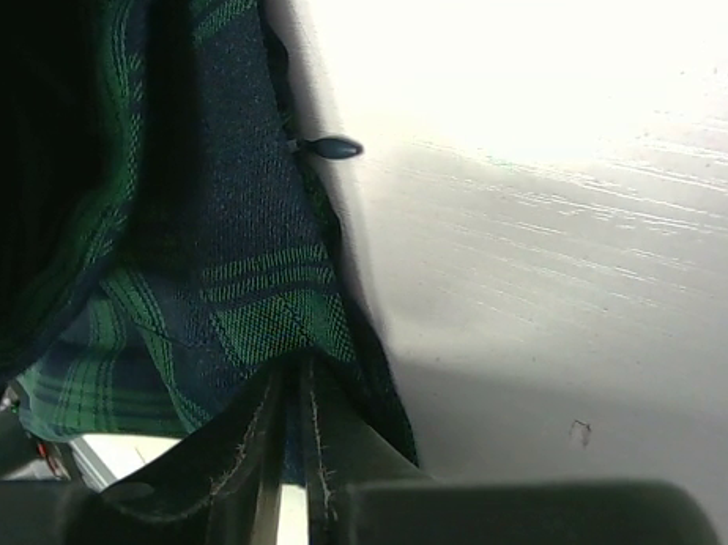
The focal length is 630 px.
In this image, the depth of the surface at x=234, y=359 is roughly 5.8 inches.
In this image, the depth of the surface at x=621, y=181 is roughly 3.1 inches.
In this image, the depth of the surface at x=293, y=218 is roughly 4.8 inches.
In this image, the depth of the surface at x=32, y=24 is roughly 5.1 inches.
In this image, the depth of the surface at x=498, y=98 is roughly 3.4 inches.
